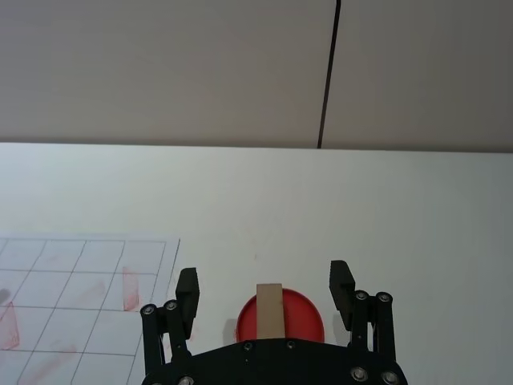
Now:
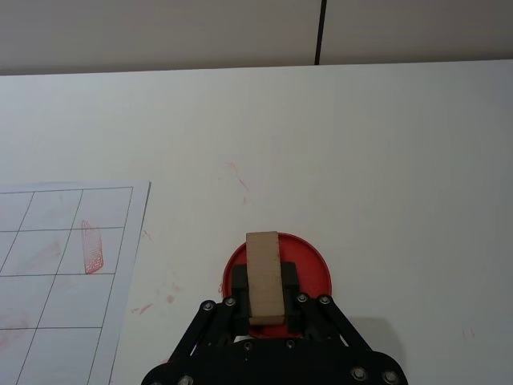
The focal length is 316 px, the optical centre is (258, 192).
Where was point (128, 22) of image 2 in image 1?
[171, 110]
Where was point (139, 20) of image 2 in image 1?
[180, 110]
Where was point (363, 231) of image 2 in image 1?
hidden
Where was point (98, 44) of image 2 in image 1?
[145, 124]
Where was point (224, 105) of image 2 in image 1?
[242, 178]
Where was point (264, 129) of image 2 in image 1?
[273, 199]
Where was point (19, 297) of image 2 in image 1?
[70, 327]
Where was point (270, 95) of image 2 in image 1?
[279, 171]
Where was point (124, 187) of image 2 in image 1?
[159, 241]
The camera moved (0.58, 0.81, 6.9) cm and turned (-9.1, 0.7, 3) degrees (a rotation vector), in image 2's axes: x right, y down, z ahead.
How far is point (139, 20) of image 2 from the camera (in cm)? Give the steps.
Match in image 1: (180, 110)
Lens distortion: small
Corrected for the turn = (180, 110) rotated by (9.1, -0.7, -3) degrees = (166, 58)
Parallax in y = 58 − 20 = 38 px
Pixels from centre = 58 − 192 = -134 px
Depth = (focal length × move down − pixels from centre × move ahead) / parallax = (316 × 0.81 − (-134) × 6.9) / 38 = (255.96 − (-924.6)) / 38 = 1180.56 / 38 = 31.1 cm
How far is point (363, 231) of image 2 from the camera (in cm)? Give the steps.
Match in image 1: hidden, so can't triangulate
Depth ≈ 24.3 cm
